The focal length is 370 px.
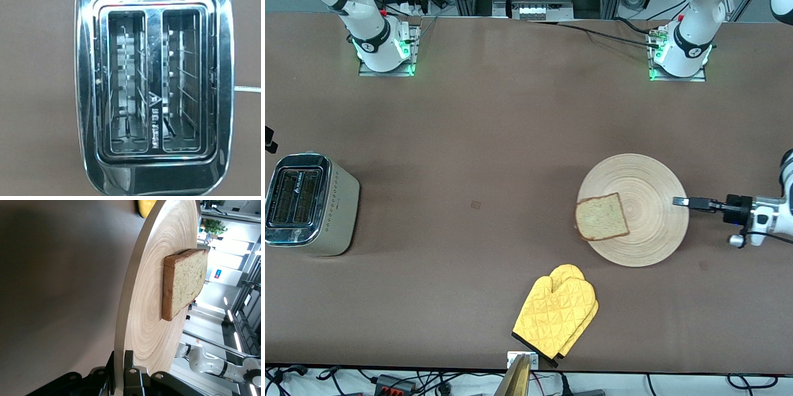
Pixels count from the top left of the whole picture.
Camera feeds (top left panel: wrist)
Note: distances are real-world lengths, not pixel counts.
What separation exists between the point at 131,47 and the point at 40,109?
197 millimetres

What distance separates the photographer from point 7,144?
553 mm

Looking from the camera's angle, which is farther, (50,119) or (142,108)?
(50,119)

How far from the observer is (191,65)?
40.4 cm

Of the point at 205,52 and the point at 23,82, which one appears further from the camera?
the point at 23,82

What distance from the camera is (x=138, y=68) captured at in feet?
1.380

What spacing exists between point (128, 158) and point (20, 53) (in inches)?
10.06

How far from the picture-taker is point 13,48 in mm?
528

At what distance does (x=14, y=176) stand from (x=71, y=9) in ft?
0.870

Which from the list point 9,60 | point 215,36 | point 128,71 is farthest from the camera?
point 9,60

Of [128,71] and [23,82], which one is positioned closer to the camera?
[128,71]

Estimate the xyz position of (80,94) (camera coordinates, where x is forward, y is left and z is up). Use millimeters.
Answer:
(362, 50, 4)

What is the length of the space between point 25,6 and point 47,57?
81 mm

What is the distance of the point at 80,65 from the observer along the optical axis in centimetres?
35.7

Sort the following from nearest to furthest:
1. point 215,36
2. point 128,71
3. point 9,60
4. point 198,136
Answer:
point 215,36 → point 198,136 → point 128,71 → point 9,60

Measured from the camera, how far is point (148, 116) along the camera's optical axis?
1.196ft

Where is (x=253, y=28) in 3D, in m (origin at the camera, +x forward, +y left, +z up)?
(0.537, -0.177, 0.101)

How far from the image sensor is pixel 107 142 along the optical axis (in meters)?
0.370

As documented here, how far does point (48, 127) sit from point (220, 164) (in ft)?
0.897

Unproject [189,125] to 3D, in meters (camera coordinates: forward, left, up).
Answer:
(0.430, -0.067, -0.031)

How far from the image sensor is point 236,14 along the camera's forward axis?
1.747ft

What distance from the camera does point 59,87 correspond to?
541 millimetres

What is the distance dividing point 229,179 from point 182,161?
0.758 ft
